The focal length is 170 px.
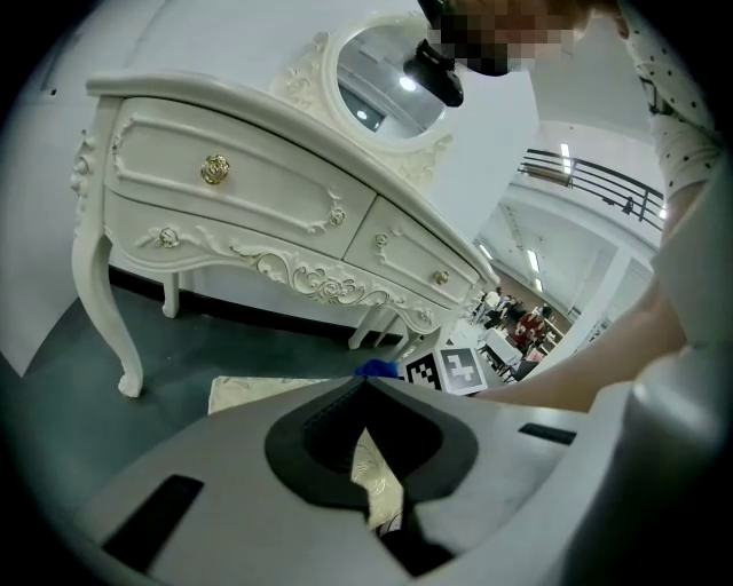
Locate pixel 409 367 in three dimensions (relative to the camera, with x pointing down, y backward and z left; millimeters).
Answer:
(103, -224, -61)

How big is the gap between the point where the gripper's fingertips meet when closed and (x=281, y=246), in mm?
211

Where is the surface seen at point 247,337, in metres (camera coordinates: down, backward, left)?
(0.202, -0.700, 0.541)

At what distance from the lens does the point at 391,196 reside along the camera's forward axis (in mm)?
230

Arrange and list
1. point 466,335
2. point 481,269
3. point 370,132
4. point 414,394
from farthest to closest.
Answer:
1. point 466,335
2. point 370,132
3. point 481,269
4. point 414,394

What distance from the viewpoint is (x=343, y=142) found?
162 mm

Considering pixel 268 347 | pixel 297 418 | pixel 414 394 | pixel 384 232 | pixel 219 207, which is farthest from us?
pixel 268 347

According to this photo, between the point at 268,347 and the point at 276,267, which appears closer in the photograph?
the point at 276,267

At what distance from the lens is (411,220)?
27.3 centimetres

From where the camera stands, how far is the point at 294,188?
18.8 centimetres

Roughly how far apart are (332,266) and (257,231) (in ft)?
0.407

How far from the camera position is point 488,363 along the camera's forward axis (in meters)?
2.311

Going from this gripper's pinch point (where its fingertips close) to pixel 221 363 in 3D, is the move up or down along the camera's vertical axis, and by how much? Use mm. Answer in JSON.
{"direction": "down", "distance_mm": 223}

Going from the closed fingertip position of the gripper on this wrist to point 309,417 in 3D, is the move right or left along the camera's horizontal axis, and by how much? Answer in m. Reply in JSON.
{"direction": "left", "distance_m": 0.031}

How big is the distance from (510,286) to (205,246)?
686.6 cm

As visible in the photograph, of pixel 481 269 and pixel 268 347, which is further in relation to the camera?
pixel 268 347

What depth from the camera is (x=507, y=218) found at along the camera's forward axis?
10.157 feet

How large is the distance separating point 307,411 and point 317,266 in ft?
0.734

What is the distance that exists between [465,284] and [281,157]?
0.439 m

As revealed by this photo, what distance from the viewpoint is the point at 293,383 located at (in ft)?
0.810

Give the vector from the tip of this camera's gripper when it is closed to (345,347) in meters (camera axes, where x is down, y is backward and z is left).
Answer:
(0.269, -0.893, 0.127)

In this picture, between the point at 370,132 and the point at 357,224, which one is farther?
the point at 370,132

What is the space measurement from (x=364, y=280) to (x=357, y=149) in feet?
0.678

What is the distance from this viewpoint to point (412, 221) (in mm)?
275

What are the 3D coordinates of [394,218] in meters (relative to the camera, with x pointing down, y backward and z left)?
(-0.122, -0.264, -0.047)

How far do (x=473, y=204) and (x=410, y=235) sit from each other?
812 mm

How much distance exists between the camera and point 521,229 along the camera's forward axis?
3110 millimetres
